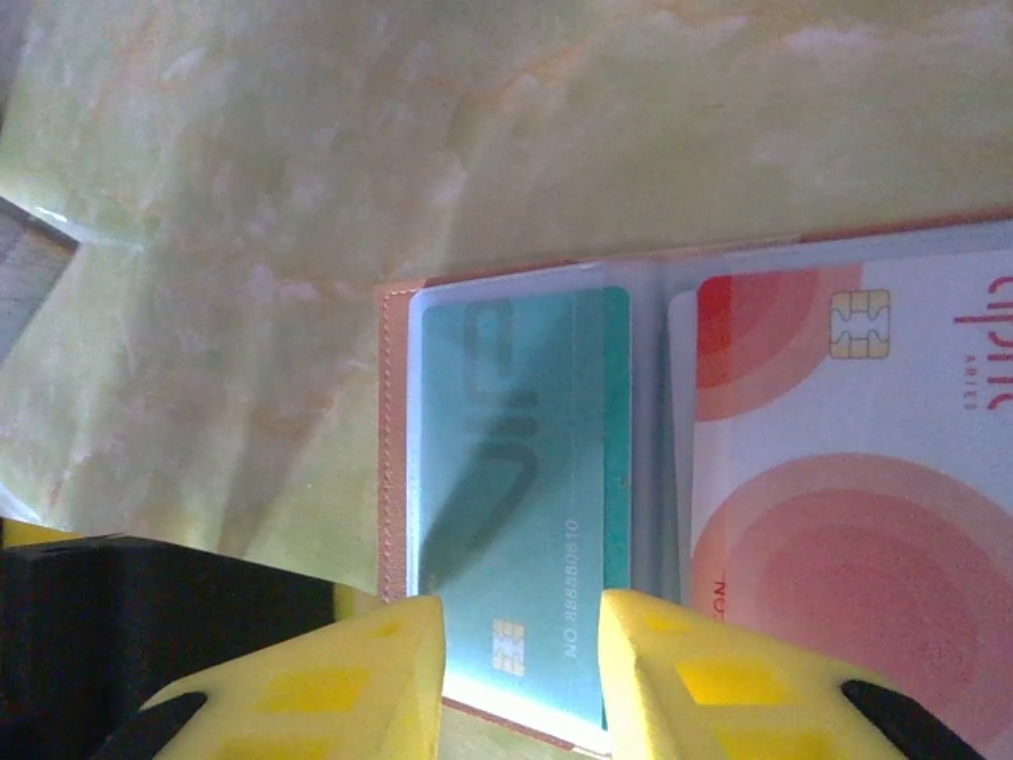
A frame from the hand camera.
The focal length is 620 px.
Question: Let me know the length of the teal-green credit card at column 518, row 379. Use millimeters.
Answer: Around 91 millimeters.

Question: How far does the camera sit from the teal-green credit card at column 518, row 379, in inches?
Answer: Around 5.2 inches.

